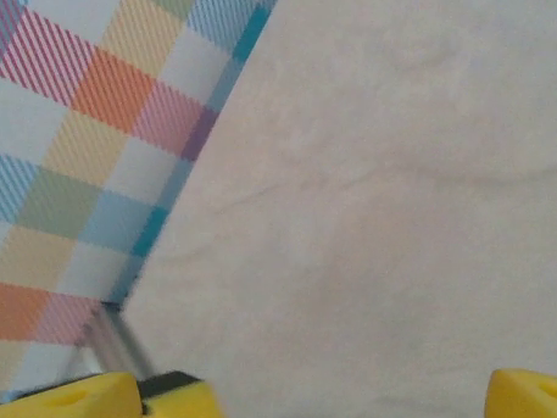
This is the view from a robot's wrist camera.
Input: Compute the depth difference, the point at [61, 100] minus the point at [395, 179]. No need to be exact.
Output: ~20 cm
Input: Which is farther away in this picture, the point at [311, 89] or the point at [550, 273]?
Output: the point at [311, 89]
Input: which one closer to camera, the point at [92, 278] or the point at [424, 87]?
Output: the point at [424, 87]
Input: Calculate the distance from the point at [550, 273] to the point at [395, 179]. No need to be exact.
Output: ~16 cm
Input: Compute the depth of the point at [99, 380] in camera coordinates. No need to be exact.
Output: ~9 cm
